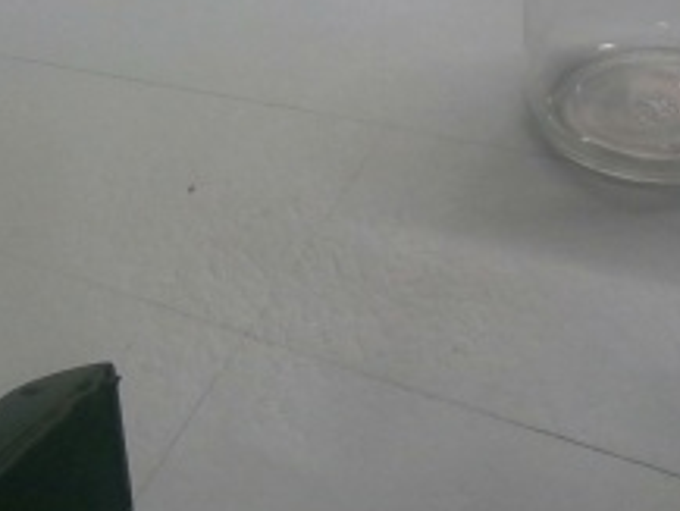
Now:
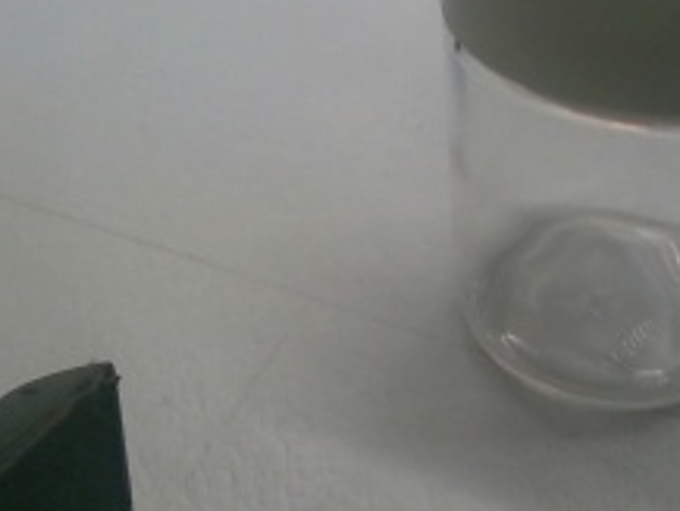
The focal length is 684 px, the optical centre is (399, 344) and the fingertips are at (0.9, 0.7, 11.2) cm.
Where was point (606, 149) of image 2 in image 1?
out of view
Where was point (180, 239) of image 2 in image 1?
[257, 91]
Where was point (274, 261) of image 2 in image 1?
[348, 101]
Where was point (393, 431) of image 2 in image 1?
[476, 218]
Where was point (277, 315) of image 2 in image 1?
[357, 141]
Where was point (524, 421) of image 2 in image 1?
[594, 204]
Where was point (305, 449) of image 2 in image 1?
[398, 238]
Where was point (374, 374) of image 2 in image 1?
[454, 179]
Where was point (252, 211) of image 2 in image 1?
[322, 64]
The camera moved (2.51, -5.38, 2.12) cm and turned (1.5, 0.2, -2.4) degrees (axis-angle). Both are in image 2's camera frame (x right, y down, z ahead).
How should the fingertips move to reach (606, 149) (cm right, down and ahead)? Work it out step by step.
Same point in image 1: out of view, so can't triangulate
Depth by eye ≈ 15.3 cm
Right of the camera = (x − centre x) × depth ÷ focal length = (606 − 399) × 15.3 ÷ 684 = 4.6 cm
Down from the camera = (y − centre y) × depth ÷ focal length = (149 − 344) × 15.3 ÷ 684 = -4.4 cm
From the fingertips = (right, down, depth) − fingertips = (4.6, -4.4, 15.3) − (0.9, 0.7, 11.2) = (3.7, -5.1, 4.1) cm
Would closing now pinch that exact spot? no
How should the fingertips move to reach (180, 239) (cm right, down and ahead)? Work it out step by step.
Same point in image 1: (257, 91)
Lens distortion: small
Corrected for the turn = (257, 91) rotated by (-1.5, -0.2, 2.4) degrees = (266, 105)
Disparity in y = 105 − 239 = -134 px
Pixels from centre = 105 − 344 = -239 px
Depth = (focal length × move down − pixels from centre × move ahead) ÷ disparity = (684 × (-5.38) − (-239) × 2.12) ÷ (-134) = (-3679.92 − (-506.68)) ÷ (-134) = -3173.24 ÷ (-134) = 23.7 cm
Right of the camera = (x − centre x) × depth ÷ focal length = (180 − 399) × 23.7 ÷ 684 = -7.6 cm
Down from the camera = (y − centre y) × depth ÷ focal length = (239 − 344) × 23.7 ÷ 684 = -3.6 cm
From the fingertips = (right, down, depth) − fingertips = (-7.6, -3.6, 23.7) − (0.9, 0.7, 11.2) = (-8.5, -4.3, 12.5) cm
Would closing now pinch that exact spot? no
